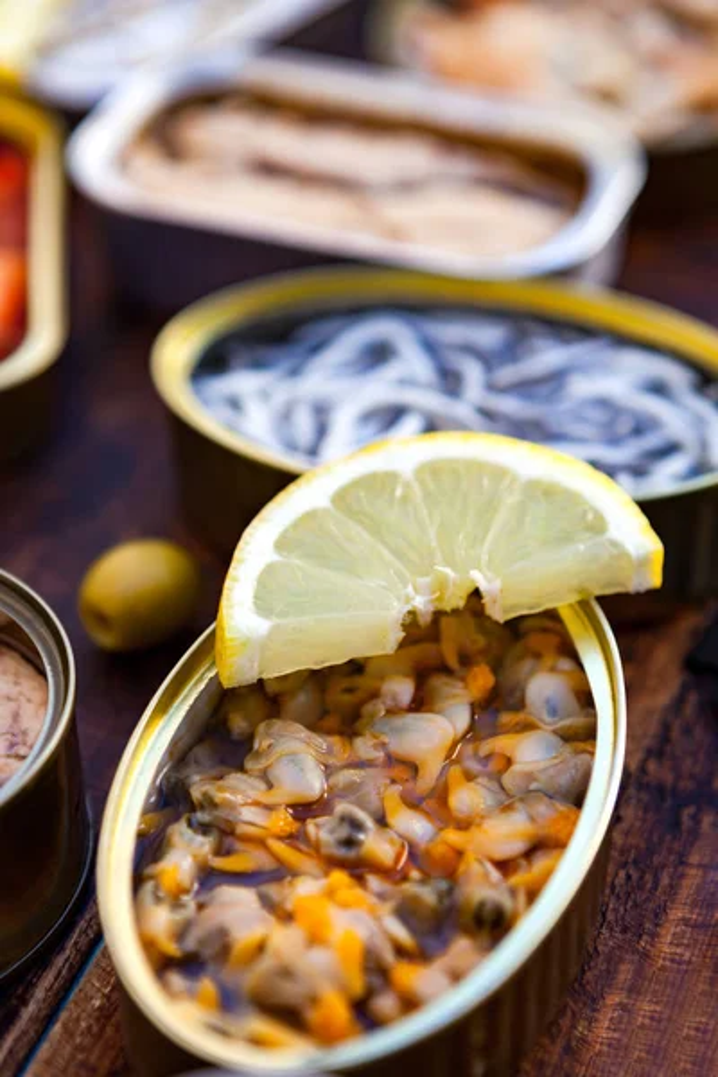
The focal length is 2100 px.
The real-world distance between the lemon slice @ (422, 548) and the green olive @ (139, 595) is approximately 58 mm.
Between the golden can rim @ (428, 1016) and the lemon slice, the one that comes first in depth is the golden can rim.
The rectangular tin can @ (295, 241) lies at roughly 391 mm from the camera.
